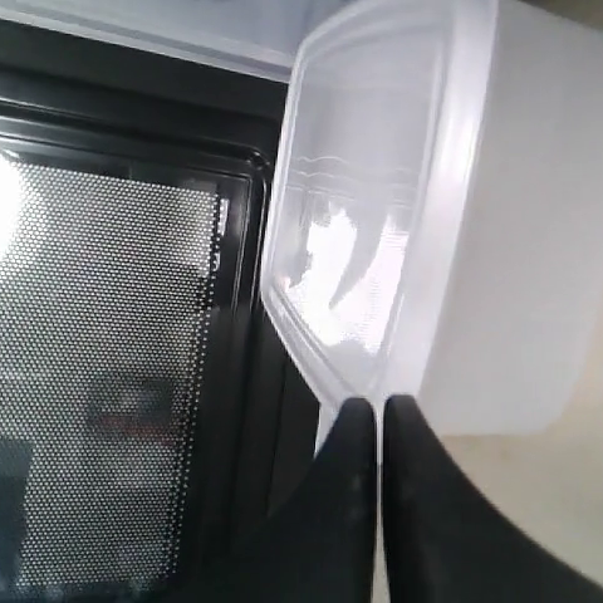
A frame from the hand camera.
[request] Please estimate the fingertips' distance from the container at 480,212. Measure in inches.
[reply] 2.4
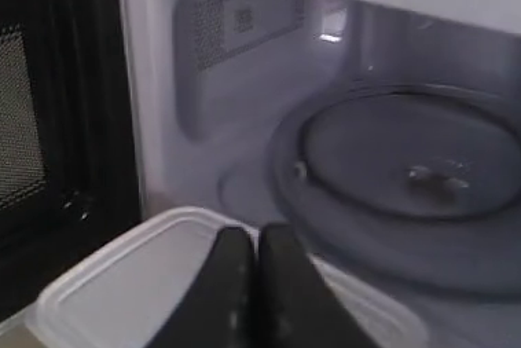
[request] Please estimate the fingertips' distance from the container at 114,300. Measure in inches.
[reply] 10.3
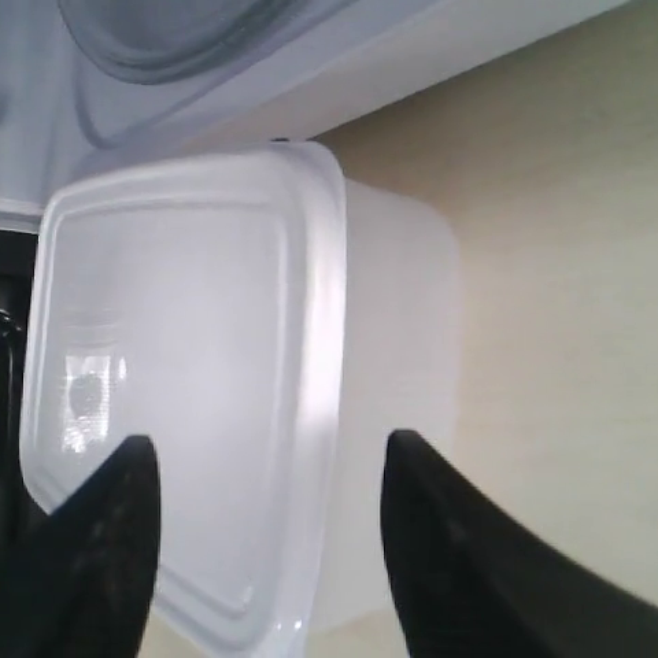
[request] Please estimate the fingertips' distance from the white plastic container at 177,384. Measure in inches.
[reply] 3.1
